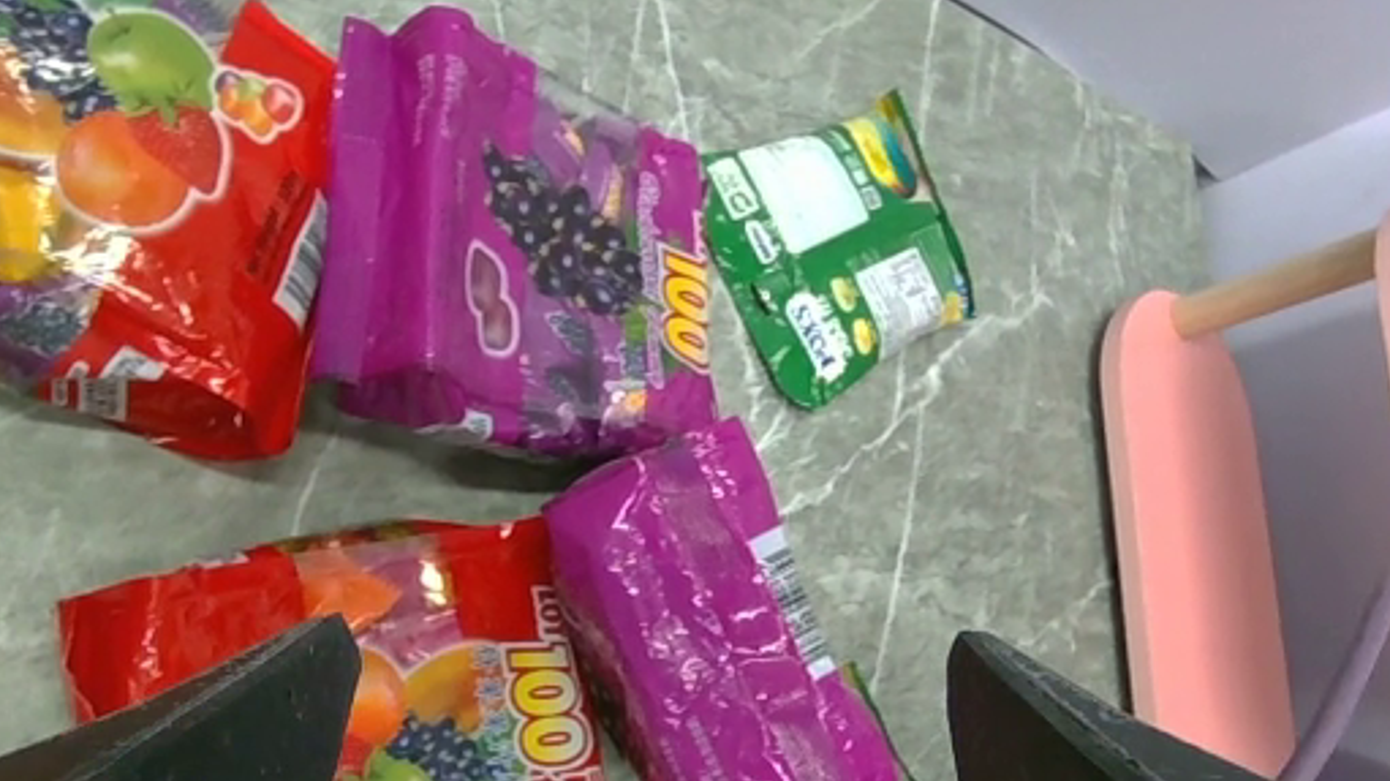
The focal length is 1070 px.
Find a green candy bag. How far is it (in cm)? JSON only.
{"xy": [833, 240], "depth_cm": 54.2}
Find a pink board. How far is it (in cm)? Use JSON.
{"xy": [1184, 447], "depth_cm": 71.7}
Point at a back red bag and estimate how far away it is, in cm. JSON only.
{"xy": [77, 134], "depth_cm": 29.7}
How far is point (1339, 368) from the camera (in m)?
0.820
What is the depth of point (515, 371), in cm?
37.7
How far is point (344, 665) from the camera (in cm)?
15.0
